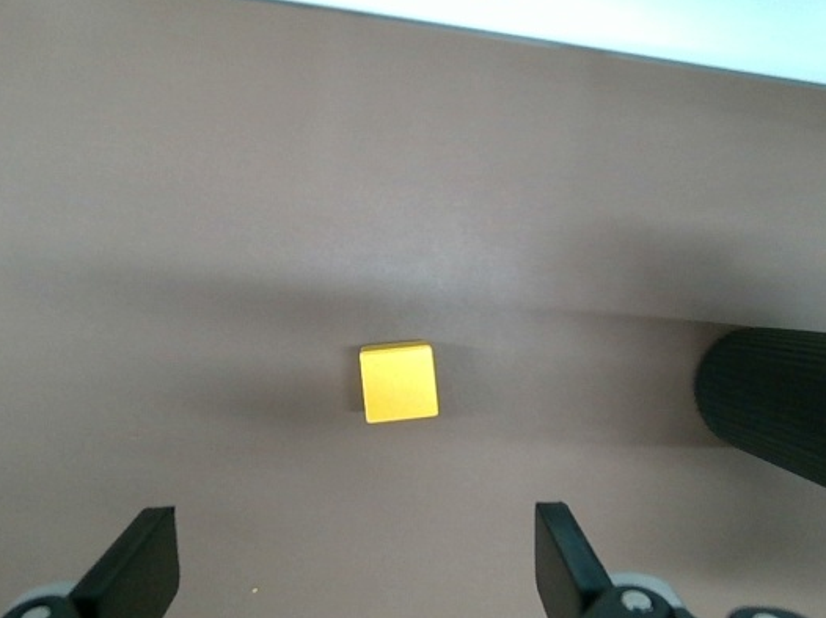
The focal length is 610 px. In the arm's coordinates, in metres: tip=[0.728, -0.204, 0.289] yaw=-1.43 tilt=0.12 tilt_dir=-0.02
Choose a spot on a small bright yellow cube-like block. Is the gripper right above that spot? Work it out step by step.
Small bright yellow cube-like block: at (398, 370)
Where the gripper would land: (370, 384)
Error right in the image ≈ 0.019 m
Error up in the image ≈ 0.009 m
Image right, in the arm's axes = (cos(yaw), sin(yaw)) = (cos(-1.43), sin(-1.43)) = (0.140, -0.990)
Image up, in the arm's axes = (-sin(yaw), cos(yaw)) = (0.990, 0.140)
Move = error right × image right + error up × image up = 0.019 × (0.140, -0.990) + 0.009 × (0.990, 0.140) = (0.012, -0.018) m
Goal = tip + move = (0.728, -0.204) + (0.012, -0.018) = (0.740, -0.222) m
Length of the move = √(0.012² + (-0.018)²) = 0.022 m
Lined up (within 0.02 m)? 0.022 ≥ 0.02, so no
